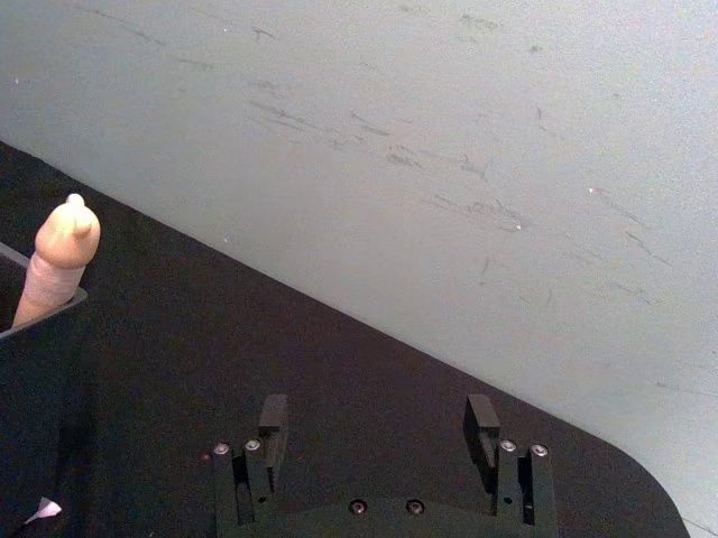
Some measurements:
### Which sits further from the lens, point (57,503) or point (650,62)? Answer in JSON.
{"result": "point (650,62)"}

### What's the z-distance of point (386,209) from the camera? Report lengths in metres. Answer in JSON.
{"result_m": 0.409}

### what is distance between point (172,65) and point (159,117)
Report lengths in metres. Answer in JSON.
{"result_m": 0.053}

### In this picture, how far from the camera is point (599,445)? Report lengths in metres. Answer in JSON.
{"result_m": 0.399}

### Please tell me the depth of point (172,65) as seen from the camera. Report lengths in metres. Answer in JSON.
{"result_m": 0.421}

### camera to point (664,201) distance pls
Report lengths in metres. Answer in JSON.
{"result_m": 0.341}

